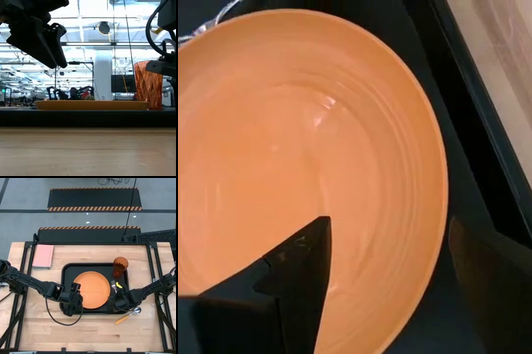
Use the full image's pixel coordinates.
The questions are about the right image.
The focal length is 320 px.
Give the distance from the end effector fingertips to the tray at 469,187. 9.9 centimeters
